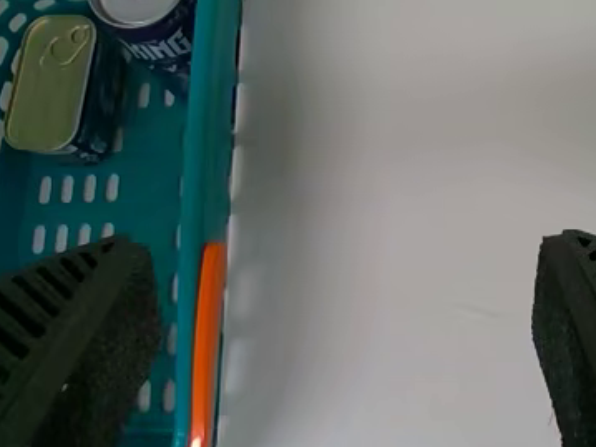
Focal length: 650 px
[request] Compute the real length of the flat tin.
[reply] approx. 10.2 centimetres
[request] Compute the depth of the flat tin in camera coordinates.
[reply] approx. 44.5 centimetres
